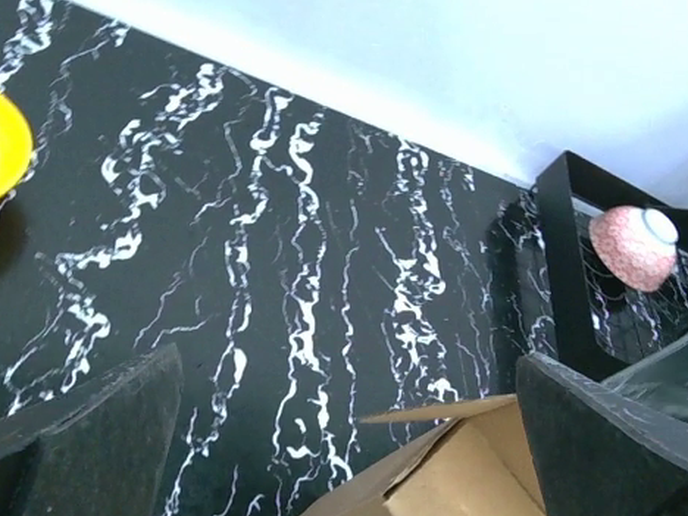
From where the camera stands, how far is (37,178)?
0.44 metres

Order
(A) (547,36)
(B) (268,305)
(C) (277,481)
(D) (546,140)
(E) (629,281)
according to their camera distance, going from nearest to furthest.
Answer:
(C) (277,481) → (B) (268,305) → (A) (547,36) → (E) (629,281) → (D) (546,140)

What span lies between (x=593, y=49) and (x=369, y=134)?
0.834 feet

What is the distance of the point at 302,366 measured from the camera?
1.467ft

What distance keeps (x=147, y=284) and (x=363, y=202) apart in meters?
0.24

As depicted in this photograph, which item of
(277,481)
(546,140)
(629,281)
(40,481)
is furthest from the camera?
(546,140)

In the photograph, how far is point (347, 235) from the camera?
21.71 inches

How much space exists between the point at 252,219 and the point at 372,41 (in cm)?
24.8

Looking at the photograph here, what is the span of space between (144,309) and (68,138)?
0.546ft

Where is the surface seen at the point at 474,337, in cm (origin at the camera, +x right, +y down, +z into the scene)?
(12.5, 7.7, 54.7)

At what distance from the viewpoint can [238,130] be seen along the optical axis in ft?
1.87

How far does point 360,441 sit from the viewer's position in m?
0.43

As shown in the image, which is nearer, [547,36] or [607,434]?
[607,434]

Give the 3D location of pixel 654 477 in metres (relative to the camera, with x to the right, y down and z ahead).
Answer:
(0.044, 0.031, 0.079)

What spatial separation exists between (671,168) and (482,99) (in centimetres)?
28.3

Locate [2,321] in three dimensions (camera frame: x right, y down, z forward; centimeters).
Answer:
(-22.1, 4.1, 37.1)

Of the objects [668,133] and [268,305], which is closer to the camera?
[268,305]

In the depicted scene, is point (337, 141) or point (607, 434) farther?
point (337, 141)

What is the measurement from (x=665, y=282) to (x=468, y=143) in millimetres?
336

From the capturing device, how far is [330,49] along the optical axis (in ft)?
2.05

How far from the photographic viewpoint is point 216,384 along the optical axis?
1.342ft

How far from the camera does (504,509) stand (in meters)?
0.23

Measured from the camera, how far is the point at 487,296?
23.15 inches
